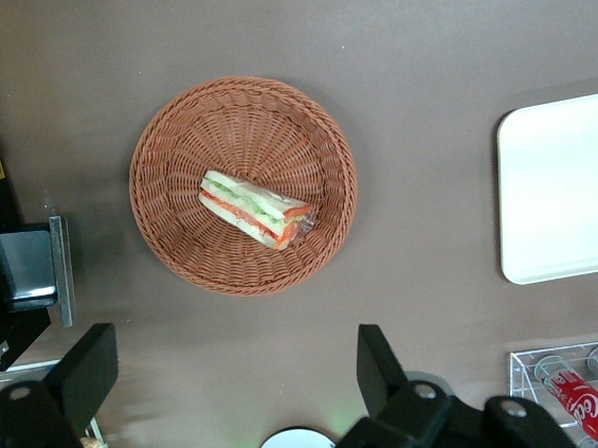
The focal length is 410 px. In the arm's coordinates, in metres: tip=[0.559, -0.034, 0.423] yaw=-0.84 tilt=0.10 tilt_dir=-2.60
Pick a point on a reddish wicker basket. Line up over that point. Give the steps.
Reddish wicker basket: pixel (167, 142)
Going straight down, the gripper lands at: (265, 159)
Gap right in the image ≈ -0.129 m
Gap up in the image ≈ 0.026 m
Image right, in the arm's axes = (cos(yaw), sin(yaw)) = (cos(-0.84), sin(-0.84)) = (0.667, -0.745)
Image up, in the arm's axes = (-sin(yaw), cos(yaw)) = (0.745, 0.667)
Move = gap right * image right + gap up * image up = -0.129 * (0.667, -0.745) + 0.026 * (0.745, 0.667) = (-0.067, 0.113) m
New position = tip + move = (0.559, -0.034) + (-0.067, 0.113) = (0.492, 0.079) m
Distance to move = sqrt((-0.067)^2 + 0.113^2) = 0.131 m
Already lined up (within 0.02 m)? 0.131 >= 0.02, so no
